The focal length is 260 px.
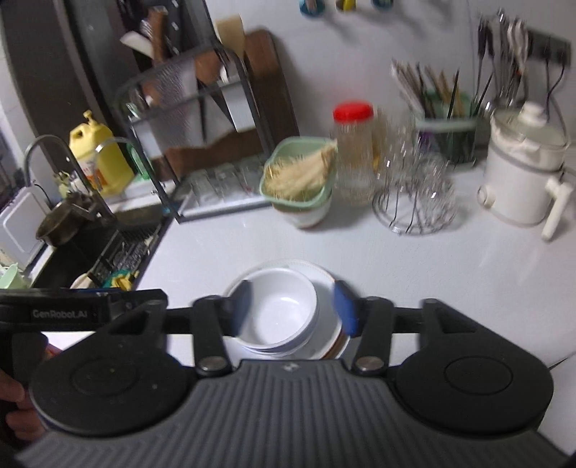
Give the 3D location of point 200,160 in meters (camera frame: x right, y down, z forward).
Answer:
(-0.231, -0.152, 0.633)

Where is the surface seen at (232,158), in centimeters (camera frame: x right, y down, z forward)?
(-14.5, -14.9, 62.2)

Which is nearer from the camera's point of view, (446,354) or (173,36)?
(446,354)

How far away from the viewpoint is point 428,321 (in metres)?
0.071

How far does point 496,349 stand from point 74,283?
1.205 m

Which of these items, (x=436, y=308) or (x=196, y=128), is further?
(x=196, y=128)

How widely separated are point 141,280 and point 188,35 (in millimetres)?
515

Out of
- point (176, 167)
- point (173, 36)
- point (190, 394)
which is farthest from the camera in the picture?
point (176, 167)

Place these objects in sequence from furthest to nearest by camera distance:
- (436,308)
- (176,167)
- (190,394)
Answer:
1. (176,167)
2. (436,308)
3. (190,394)

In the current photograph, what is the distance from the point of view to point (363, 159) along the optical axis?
1.609 feet

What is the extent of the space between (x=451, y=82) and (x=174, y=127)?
25.51 inches

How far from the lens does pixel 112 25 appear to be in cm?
53.2

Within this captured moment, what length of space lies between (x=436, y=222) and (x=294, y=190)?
273 mm

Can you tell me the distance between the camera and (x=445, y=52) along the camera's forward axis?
459 millimetres

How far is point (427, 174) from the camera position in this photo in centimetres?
38.0

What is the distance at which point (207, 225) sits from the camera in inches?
24.03

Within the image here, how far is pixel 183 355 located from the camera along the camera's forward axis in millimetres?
351

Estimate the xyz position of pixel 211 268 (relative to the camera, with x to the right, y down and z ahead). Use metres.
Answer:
(-0.159, 0.094, 0.501)

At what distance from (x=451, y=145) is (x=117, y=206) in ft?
3.550

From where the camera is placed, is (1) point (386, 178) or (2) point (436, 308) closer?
(2) point (436, 308)

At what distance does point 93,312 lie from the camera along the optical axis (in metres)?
0.128

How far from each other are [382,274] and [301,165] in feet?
0.746

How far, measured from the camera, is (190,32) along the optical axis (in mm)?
370
